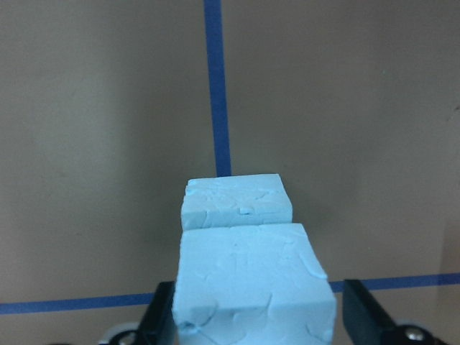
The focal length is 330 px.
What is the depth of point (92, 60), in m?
0.203
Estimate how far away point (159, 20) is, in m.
0.196
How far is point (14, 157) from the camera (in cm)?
22.0
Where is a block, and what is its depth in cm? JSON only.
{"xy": [253, 287], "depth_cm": 13.0}
